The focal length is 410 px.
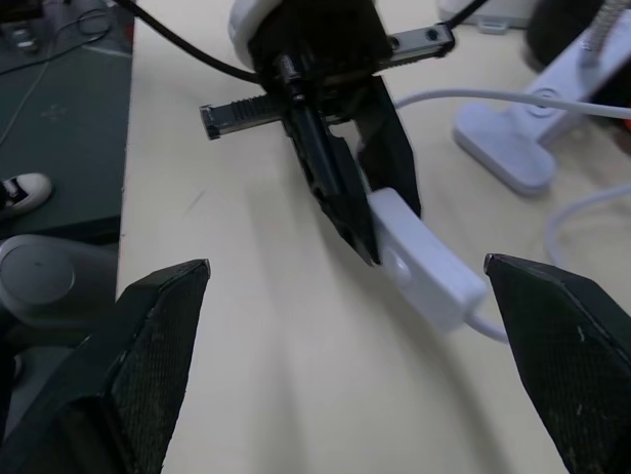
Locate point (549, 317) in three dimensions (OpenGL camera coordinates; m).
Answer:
(0.045, -0.015, -0.078)

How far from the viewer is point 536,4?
1.055ft

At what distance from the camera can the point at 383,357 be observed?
202 mm

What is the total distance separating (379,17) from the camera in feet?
0.503

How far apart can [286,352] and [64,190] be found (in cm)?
100.7

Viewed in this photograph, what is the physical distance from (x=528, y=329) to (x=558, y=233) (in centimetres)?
18.9

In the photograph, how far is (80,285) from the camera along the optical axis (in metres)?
0.347

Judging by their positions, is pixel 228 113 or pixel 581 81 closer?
pixel 228 113

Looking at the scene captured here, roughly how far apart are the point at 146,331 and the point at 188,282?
0.022 metres

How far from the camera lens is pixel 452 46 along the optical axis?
0.574 ft

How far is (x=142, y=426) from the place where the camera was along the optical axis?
64 millimetres

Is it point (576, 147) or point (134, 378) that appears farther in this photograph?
point (576, 147)

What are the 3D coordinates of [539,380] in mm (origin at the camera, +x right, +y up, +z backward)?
(44, -28, -81)

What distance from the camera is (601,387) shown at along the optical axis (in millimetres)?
64

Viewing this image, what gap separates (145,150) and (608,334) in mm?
263

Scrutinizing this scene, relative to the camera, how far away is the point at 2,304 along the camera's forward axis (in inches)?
12.07

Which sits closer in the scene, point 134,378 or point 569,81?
point 134,378

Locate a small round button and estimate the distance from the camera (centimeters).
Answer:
(397, 263), 14.2 centimeters
